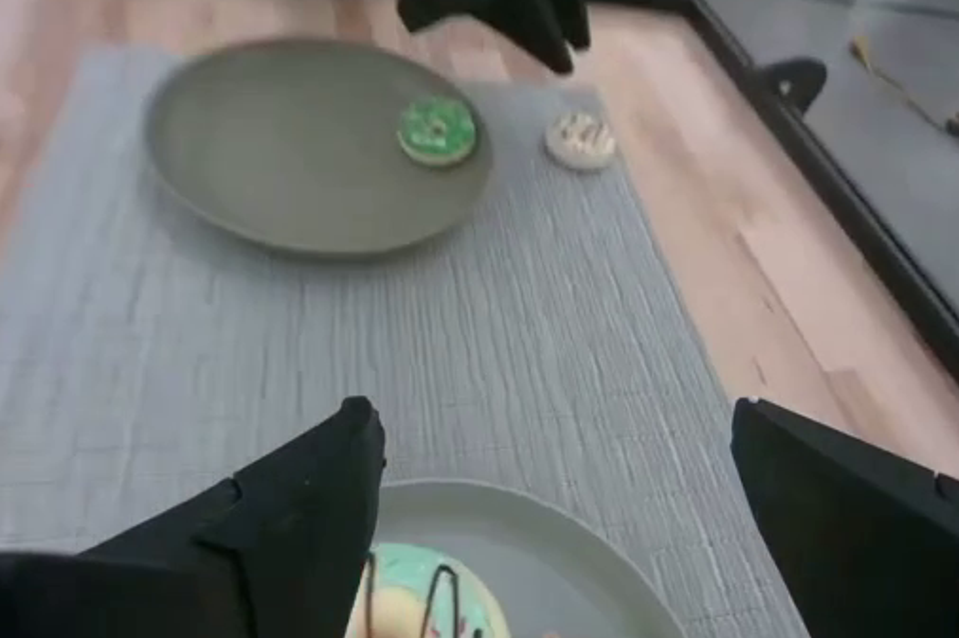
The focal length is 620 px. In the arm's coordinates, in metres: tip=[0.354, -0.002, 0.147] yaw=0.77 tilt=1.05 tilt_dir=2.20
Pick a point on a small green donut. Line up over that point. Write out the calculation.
Small green donut: at (438, 127)
Spot straight below the gripper: (447, 596)
Gap right in the picture ≈ -0.019 m
Gap up in the picture ≈ 0.280 m
Picture right, in the arm's axes = (cos(yaw), sin(yaw)) = (cos(0.77), sin(0.77)) = (0.718, 0.696)
Picture up, in the arm's axes = (-sin(yaw), cos(yaw)) = (-0.696, 0.718)
Move = gap right × picture right + gap up × picture up = -0.019 × (0.718, 0.696) + 0.280 × (-0.696, 0.718) = (-0.209, 0.188) m
New position = tip + move = (0.354, -0.002) + (-0.209, 0.188) = (0.145, 0.186) m
Distance to move = √((-0.209)² + 0.188²) = 0.281 m
Lined up to begin with (within 0.02 m)? 0.281 ≥ 0.02, so no
